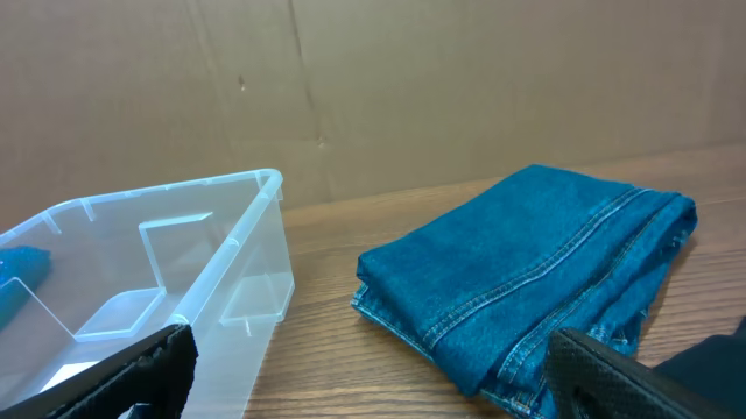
The off-center distance of the jeans at column 542, row 260 from the gripper centerline is 14.8 centimeters to the right.
For the fingers to line up with the container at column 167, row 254, the hand should shift 24.0 centimeters to the left.
Ignoring sideways offset, the container is ahead of the fingertips along the approach axis by 30.6 centimeters.
Projected onto the approach axis, the distance from the fingertips to the jeans at column 542, row 260 comes to 20.7 centimeters.
